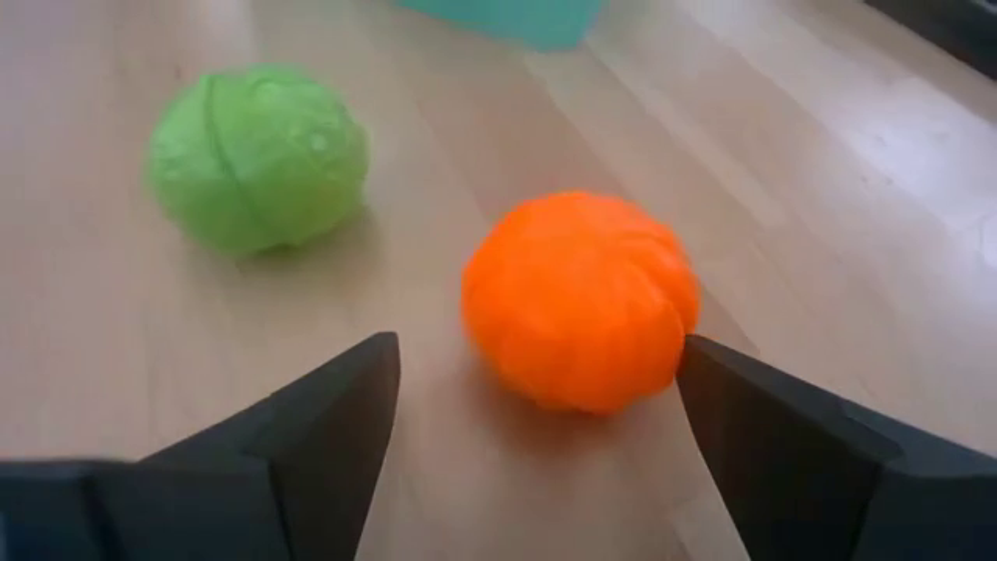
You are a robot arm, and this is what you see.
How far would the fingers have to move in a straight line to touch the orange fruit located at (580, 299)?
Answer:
Approx. 0.019 m.
